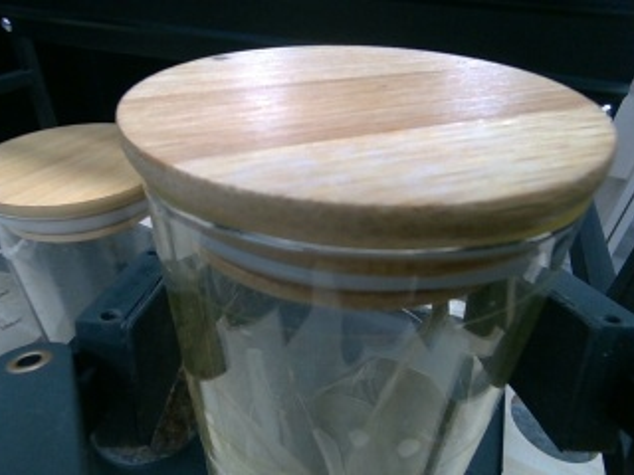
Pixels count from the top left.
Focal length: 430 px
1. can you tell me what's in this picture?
it's a close-up of a clear jar with a round wooden lid between dark gripper parts, with another similar jar behind it on the left.
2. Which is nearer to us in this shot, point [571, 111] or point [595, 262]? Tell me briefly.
The closer one is point [571, 111].
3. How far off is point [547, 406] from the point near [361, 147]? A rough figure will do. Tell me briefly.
Approximately 6 centimetres.
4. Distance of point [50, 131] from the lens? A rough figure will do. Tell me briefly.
Depth: 17 centimetres.
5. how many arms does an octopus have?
an octopus has eight arms.
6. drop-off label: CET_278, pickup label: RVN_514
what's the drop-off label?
the drop-off label is CET_278.
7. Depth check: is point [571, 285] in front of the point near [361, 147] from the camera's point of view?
No.
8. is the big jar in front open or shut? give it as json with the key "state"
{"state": "shut"}
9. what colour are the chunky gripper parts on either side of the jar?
dark, blackish teal
